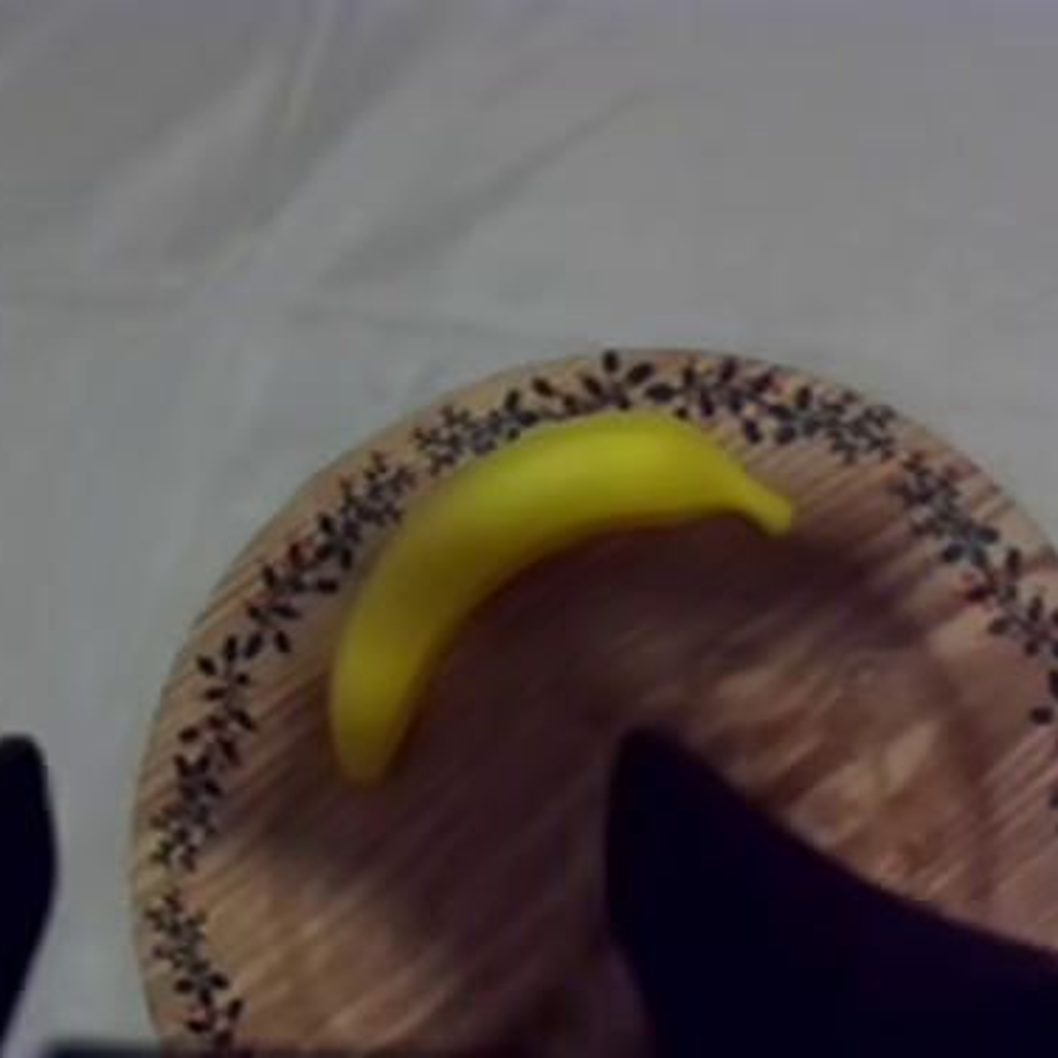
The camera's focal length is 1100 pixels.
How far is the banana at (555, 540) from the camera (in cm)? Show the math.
Actual size ≈ 12.6 cm
Endpoints: (330, 676), (713, 445)
Apparent size = sqrt((713 - 330)^2 + (676 - 445)^2) = 447 px
Depth = focal length * actual size / apparent size = 1100 * 12.6 / 447 = 31.0 cm
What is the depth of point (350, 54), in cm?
40.2
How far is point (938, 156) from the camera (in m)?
0.321
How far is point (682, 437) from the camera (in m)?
0.297
